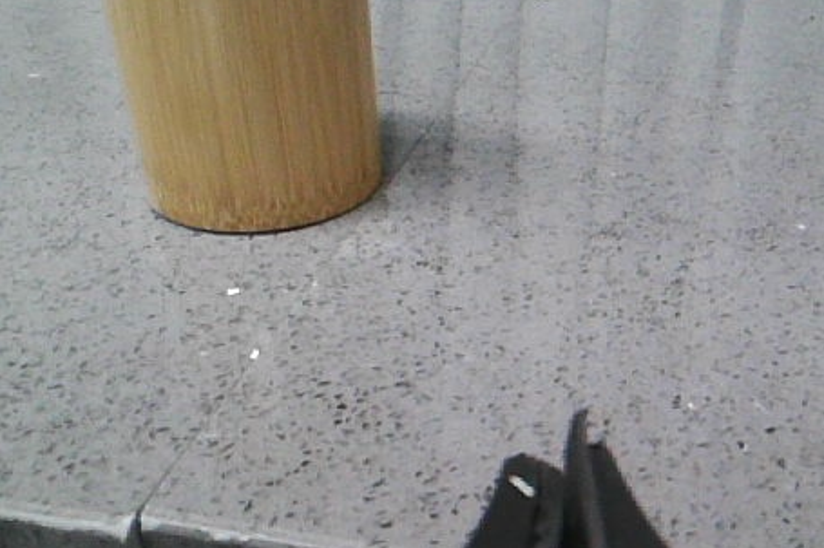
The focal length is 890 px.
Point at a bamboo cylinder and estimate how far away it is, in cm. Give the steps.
Location: (241, 37)
Opposite edges: (117, 53), (369, 32)
Apparent size = sqrt((369 - 117)^2 + (53 - 32)^2) = 253 px
Physical size ≈ 7.6 cm
Depth = focal length * physical size / apparent size = 890 * 7.6 / 253 = 26.7 cm
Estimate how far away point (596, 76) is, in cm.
43.5
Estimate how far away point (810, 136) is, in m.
0.378
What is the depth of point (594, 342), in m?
0.247
